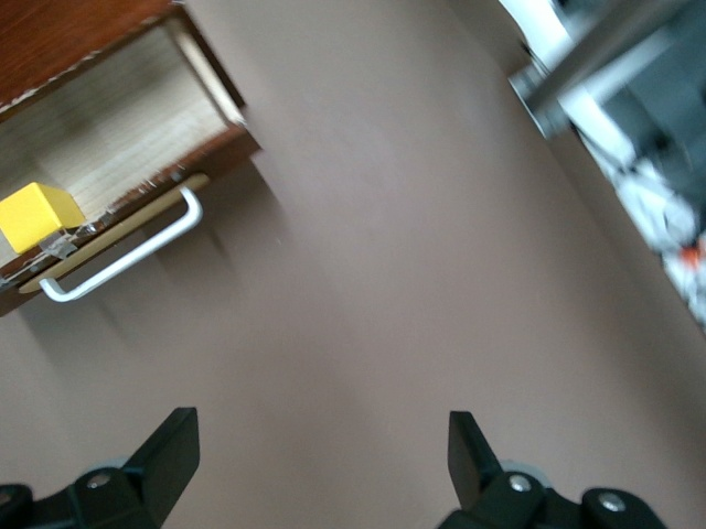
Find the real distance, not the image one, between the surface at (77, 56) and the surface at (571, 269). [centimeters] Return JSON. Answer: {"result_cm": 58}
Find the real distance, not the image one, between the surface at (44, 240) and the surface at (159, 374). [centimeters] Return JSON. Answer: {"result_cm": 23}
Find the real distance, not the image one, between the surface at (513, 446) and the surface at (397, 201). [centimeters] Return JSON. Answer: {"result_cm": 35}
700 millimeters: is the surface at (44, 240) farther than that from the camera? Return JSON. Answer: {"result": false}
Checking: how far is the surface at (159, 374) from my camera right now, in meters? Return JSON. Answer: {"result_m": 0.55}
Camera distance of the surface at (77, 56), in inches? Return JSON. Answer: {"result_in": 14}
